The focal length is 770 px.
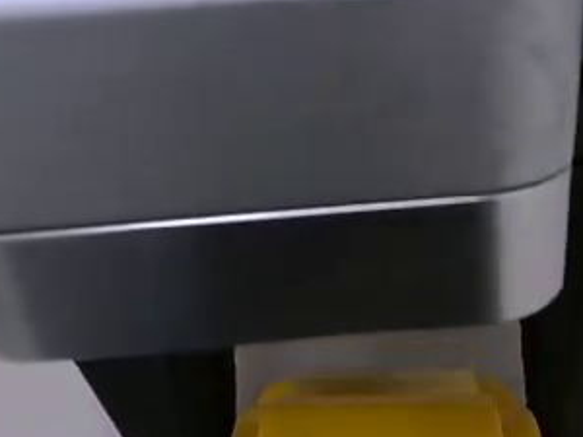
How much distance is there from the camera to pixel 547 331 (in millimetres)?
110

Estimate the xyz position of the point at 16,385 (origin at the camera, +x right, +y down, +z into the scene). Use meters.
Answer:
(-0.063, 0.039, 0.180)

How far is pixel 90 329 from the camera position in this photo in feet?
0.22

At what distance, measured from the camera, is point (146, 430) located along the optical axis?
11.8cm

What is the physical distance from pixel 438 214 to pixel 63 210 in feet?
0.10

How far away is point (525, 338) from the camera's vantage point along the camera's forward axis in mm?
119

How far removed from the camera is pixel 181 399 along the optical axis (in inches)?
4.58

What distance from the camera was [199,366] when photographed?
11.8 centimetres

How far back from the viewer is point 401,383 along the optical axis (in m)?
0.11

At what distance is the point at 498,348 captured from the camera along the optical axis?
0.17m

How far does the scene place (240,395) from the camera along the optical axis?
170 mm

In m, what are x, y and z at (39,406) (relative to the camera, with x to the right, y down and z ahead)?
(-0.057, 0.043, 0.176)

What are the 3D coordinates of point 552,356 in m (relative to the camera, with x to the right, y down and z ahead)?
(0.039, 0.021, 0.111)
